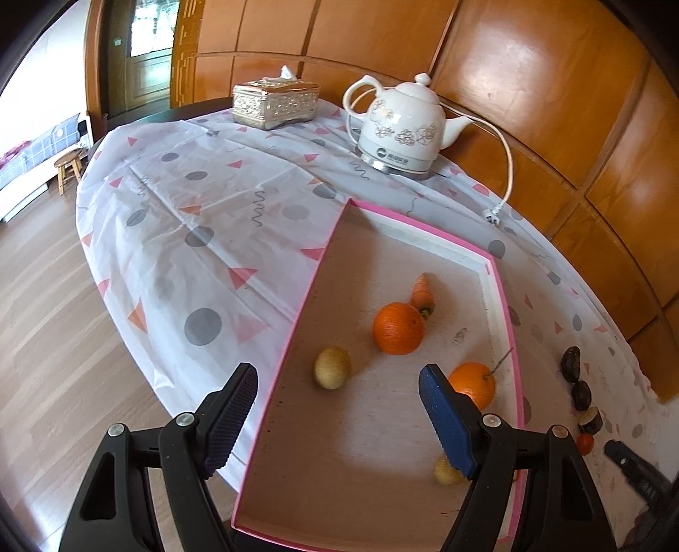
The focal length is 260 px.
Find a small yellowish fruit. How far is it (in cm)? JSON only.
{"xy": [333, 363], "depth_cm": 15.8}
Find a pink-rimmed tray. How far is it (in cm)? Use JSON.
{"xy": [340, 466], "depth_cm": 13.9}
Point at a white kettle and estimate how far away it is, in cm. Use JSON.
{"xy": [406, 129], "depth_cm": 35.0}
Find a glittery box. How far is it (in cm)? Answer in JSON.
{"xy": [265, 104], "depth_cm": 39.9}
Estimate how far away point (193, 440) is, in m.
0.061
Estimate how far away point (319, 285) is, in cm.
22.2
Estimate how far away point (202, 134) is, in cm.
38.8
